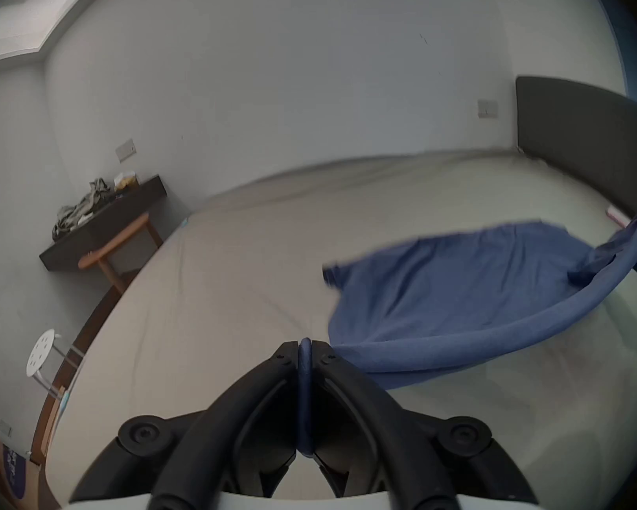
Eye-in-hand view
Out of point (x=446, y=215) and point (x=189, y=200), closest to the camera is point (x=446, y=215).
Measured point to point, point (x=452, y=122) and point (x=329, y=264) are 1155 mm apart.
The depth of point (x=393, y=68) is 810 mm.
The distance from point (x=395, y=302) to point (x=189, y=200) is 1303 mm.
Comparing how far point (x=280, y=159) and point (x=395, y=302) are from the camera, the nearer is point (x=395, y=302).
